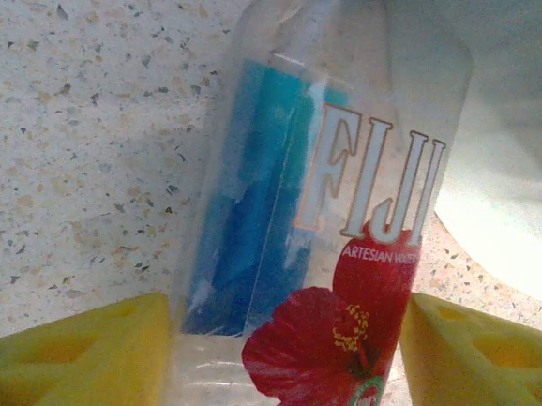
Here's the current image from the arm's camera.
**Question:** The blue-capped bottle near (343,97) - right of the hand or not? (Y/N)
**Answer:** Y.

**Question:** In the wrist image, what vertical offset does the blue-capped bottle near (343,97) have from the end effector's pointing axis? Report lengths in centimeters. No need to be exact. Answer in a sentence.
**Answer:** Moving 5 cm up aligns it.

**Question:** Let me know the depth of the blue-capped bottle near (343,97). Report lengths in centimeters. No need to be exact. Tell me briefly.
**Answer:** 7 cm or so.

